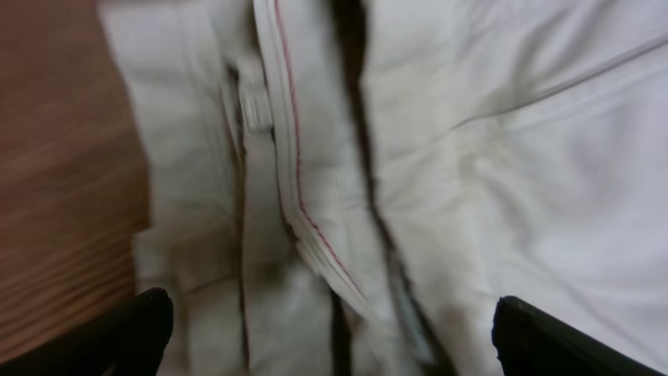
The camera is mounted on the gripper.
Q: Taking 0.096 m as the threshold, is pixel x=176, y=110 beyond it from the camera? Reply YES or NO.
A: YES
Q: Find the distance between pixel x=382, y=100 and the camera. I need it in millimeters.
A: It's roughly 166 mm from the lens.
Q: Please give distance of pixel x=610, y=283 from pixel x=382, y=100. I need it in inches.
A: That's roughly 6.7 in.
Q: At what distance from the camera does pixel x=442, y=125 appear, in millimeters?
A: Depth: 176 mm.
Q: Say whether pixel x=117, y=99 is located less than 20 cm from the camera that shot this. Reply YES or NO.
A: YES
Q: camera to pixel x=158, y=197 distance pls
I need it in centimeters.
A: Roughly 15.5 cm from the viewpoint.
